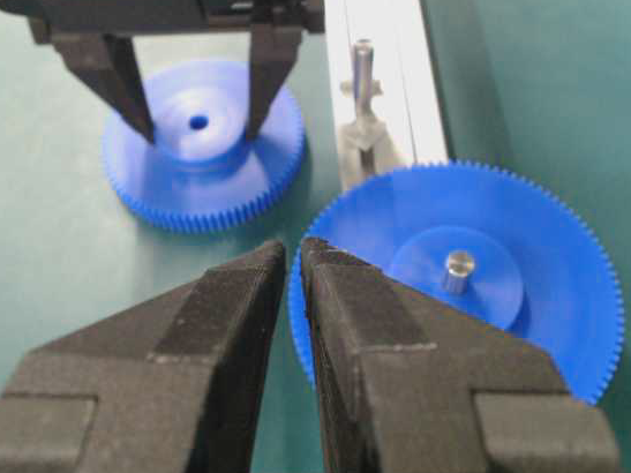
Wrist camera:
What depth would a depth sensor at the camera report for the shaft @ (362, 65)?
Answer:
394 mm
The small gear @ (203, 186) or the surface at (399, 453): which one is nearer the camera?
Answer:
the surface at (399, 453)
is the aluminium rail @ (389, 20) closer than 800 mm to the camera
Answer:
yes
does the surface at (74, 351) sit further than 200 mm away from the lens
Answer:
no
